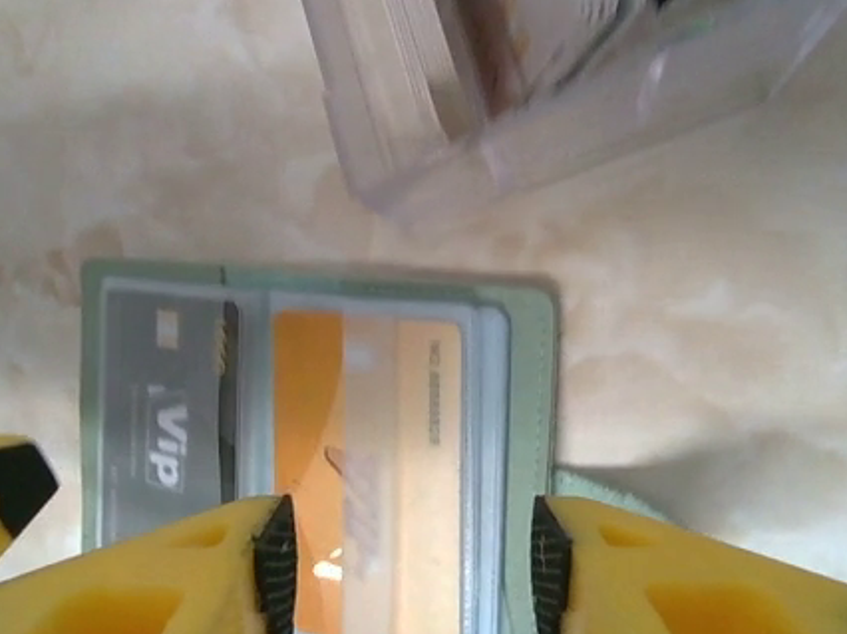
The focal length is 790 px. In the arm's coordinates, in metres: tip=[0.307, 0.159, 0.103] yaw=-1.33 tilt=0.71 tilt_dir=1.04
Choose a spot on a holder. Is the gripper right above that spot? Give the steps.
Holder: pixel (529, 352)
Going straight down, the gripper lands at: (631, 405)
Offset right in the image ~ -0.022 m
Offset up in the image ~ 0.012 m
Image right, in the arm's axes = (cos(yaw), sin(yaw)) = (cos(-1.33), sin(-1.33)) = (0.238, -0.971)
Image up, in the arm's axes = (-sin(yaw), cos(yaw)) = (0.971, 0.238)
Move = offset right * image right + offset up * image up = -0.022 * (0.238, -0.971) + 0.012 * (0.971, 0.238) = (0.006, 0.024) m
Target = tip + move = (0.307, 0.159) + (0.006, 0.024) = (0.313, 0.183) m
Length of the move = sqrt(0.006**2 + 0.024**2) = 0.025 m
Lined up (within 0.02 m)? 0.025 >= 0.02, so no
